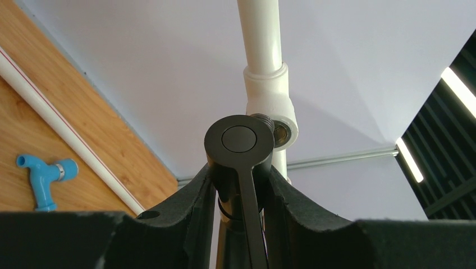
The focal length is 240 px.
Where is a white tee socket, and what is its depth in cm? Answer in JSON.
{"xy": [272, 106], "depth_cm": 17.2}
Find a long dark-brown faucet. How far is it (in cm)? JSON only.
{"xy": [238, 140], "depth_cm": 10.5}
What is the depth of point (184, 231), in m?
0.047
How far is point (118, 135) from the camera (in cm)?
64.6
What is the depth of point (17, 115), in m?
0.377
